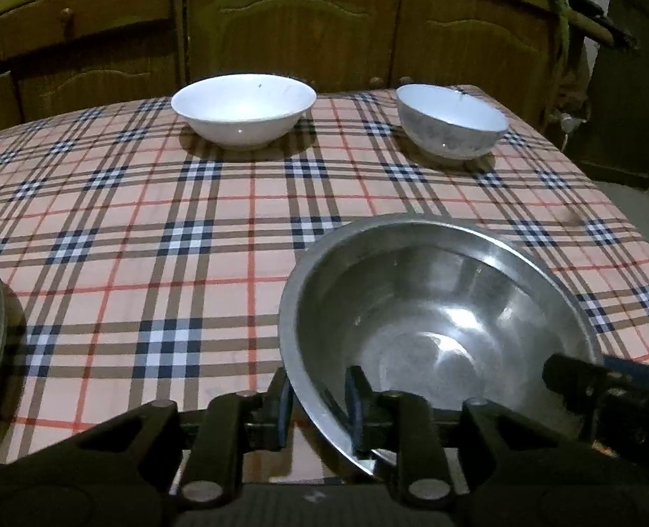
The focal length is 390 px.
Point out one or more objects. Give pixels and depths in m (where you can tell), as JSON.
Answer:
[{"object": "wide white bowl", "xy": [244, 109], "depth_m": 0.424}, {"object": "deeper patterned bowl", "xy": [451, 122]}, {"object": "plaid tablecloth", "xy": [164, 246], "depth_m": 0.269}, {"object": "large steel bowl", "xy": [438, 329], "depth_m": 0.213}]

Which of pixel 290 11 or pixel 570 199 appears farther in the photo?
pixel 290 11

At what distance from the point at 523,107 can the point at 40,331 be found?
35.44 inches

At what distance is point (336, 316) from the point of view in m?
0.19

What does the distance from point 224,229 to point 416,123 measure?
217mm

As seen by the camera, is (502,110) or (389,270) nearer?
(389,270)

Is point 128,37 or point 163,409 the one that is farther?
point 128,37

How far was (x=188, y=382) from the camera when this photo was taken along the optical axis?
19.0 cm

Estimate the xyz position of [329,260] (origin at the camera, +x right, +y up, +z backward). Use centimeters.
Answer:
(0.3, 0.1, -19.6)

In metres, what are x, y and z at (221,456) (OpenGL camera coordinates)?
(-0.021, -0.038, -0.069)

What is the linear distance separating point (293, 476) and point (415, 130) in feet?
1.09

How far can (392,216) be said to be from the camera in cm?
22.1

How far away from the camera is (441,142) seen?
0.36 meters

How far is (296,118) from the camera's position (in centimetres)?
35.4

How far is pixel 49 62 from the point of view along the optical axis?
0.54m

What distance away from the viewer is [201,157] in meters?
0.37

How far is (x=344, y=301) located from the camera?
199mm

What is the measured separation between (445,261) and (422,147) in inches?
8.45
